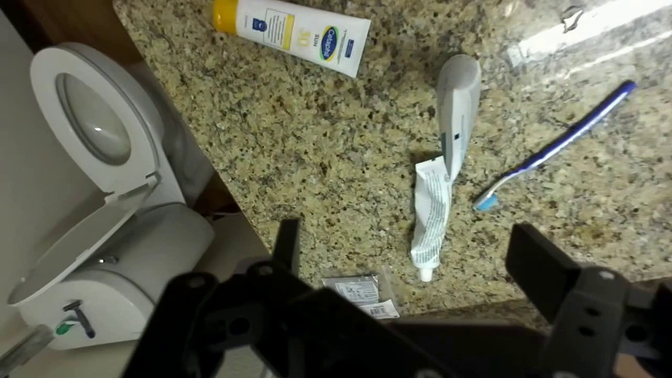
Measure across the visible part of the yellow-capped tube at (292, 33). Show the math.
Actual size ≈ 16.2 cm
Endpoints: (213, 16), (363, 49)
Size in pixels = √((363 - 213)² + (49 - 16)²) = 154 px
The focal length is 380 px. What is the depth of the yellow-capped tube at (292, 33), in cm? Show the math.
Depth = focal length · actual size / size in pixels = 380 · 16.2 / 154 = 40.0 cm
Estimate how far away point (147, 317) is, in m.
0.887
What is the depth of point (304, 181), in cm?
50.7
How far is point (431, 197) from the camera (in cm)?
43.0
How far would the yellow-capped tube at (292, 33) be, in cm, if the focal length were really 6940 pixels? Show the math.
Depth = focal length · actual size / size in pixels = 6940 · 16.2 / 154 = 730.1 cm
